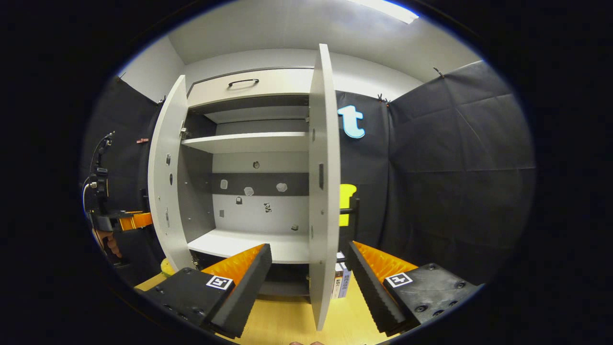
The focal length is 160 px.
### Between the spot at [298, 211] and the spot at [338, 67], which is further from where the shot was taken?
The spot at [338, 67].

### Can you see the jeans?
Nope.

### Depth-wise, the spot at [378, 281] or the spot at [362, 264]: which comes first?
The spot at [378, 281].

